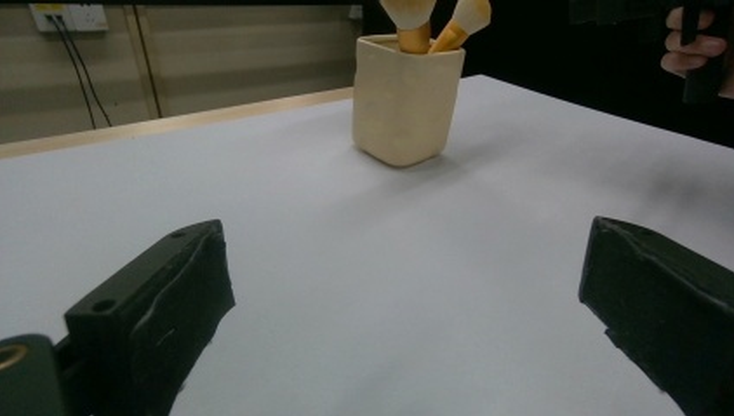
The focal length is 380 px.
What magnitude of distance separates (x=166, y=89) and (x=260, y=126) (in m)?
1.199

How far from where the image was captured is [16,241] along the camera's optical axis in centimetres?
24.6

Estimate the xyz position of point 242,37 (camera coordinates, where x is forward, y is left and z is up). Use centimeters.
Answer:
(149.9, 49.6, 68.0)

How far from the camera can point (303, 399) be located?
0.571 ft

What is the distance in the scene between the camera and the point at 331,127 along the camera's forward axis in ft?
1.463

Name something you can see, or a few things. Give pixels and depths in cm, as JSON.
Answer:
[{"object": "cup", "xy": [407, 98], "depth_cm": 32.8}]

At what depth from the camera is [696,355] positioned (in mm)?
63

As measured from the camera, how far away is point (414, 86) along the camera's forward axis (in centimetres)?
32.2

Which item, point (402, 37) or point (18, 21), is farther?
point (18, 21)

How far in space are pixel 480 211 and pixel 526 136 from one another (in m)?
0.206

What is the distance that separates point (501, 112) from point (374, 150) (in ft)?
0.868

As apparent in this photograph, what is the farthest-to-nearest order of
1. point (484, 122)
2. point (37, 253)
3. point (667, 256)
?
point (484, 122)
point (37, 253)
point (667, 256)

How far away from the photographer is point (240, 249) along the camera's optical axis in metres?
0.257

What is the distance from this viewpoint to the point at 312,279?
240 mm

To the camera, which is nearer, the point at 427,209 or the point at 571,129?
the point at 427,209

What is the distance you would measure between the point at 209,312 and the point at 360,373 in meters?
0.126

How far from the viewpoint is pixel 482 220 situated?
1.018ft

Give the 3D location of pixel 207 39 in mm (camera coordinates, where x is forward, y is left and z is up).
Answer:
(1417, 600, 636)
